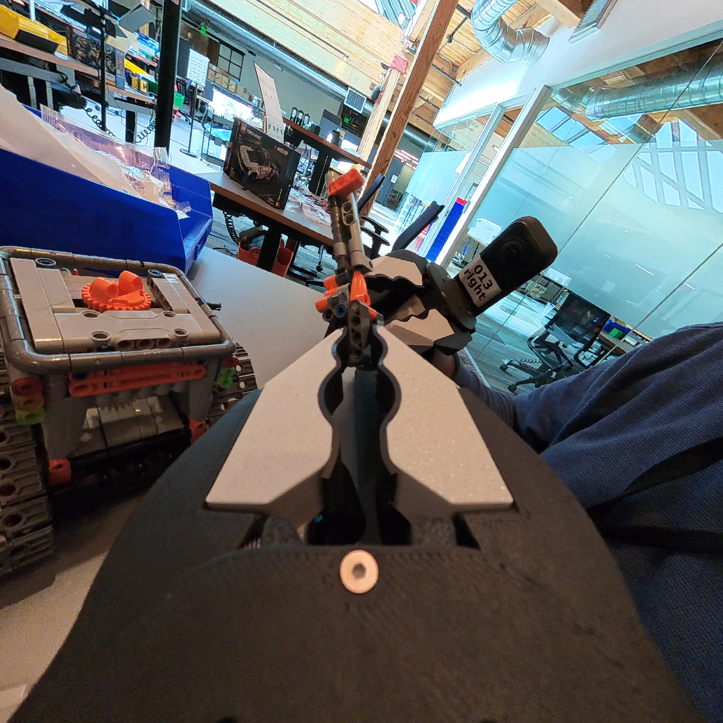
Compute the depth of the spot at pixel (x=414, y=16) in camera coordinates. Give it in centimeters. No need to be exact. about 406 centimeters
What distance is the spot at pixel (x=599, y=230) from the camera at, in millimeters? about 2824 millimeters
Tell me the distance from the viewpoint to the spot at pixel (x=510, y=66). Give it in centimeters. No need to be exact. about 381 centimeters
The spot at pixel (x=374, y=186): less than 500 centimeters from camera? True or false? true
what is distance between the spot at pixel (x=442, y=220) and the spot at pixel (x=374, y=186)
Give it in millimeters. about 2149 millimeters
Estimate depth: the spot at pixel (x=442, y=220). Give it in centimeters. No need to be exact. about 459 centimeters
